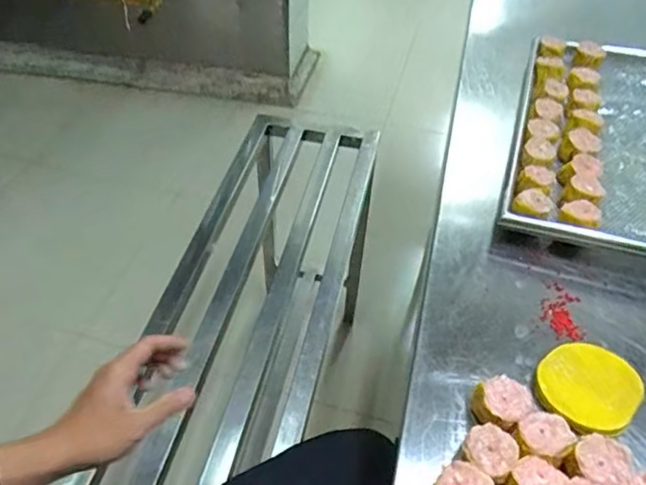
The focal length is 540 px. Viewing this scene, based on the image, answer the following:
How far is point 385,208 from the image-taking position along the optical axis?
6.305 feet

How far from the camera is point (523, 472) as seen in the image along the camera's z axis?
0.390m

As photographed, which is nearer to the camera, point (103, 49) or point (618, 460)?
point (618, 460)

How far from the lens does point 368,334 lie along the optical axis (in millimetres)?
1816

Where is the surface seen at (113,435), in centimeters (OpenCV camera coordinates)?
(-18.6, 17.1, 47.1)

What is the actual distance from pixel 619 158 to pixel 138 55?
1997 mm

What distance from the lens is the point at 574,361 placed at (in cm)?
47.5

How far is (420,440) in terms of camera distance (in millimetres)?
440

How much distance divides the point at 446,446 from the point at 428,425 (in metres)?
0.021

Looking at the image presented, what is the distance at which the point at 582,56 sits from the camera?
2.609ft

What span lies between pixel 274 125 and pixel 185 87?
155.2 cm

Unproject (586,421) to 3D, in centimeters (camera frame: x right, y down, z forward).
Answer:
(20.7, 14.1, 43.8)

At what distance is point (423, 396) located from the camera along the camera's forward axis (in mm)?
461

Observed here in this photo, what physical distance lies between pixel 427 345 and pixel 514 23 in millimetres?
1597

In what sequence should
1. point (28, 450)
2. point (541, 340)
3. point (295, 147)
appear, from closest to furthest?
point (28, 450) < point (541, 340) < point (295, 147)

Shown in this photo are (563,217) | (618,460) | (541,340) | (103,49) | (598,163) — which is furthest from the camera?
(103,49)

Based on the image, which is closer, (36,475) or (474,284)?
(36,475)

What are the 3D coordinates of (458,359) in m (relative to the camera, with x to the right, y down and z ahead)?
(0.119, 0.102, 0.483)

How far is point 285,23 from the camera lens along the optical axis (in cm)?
208.6

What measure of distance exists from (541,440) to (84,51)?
2305 millimetres

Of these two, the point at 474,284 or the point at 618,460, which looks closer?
the point at 618,460

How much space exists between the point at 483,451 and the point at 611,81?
1.992 ft

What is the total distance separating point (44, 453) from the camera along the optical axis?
444 mm
